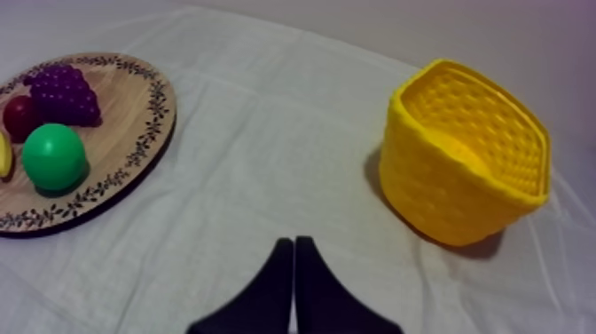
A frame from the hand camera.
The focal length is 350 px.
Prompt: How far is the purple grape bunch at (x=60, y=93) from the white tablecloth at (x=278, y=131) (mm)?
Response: 255

